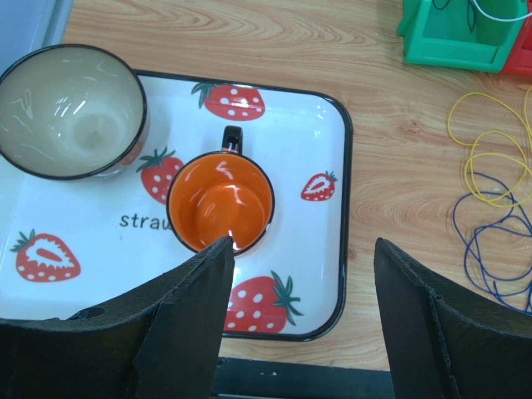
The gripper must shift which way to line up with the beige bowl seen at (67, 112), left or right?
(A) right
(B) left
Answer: B
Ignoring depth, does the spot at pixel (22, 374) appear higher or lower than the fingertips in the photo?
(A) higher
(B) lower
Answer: B
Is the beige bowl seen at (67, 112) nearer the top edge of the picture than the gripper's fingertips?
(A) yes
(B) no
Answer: A
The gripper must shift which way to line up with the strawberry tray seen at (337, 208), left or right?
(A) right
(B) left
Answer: A
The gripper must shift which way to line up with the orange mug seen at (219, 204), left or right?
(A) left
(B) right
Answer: A
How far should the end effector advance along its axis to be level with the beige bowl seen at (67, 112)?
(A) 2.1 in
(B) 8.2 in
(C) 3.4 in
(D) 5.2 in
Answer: B
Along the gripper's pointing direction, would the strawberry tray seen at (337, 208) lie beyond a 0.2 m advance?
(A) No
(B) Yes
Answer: A
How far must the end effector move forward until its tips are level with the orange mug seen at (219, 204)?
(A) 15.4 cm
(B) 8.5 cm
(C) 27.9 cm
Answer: A
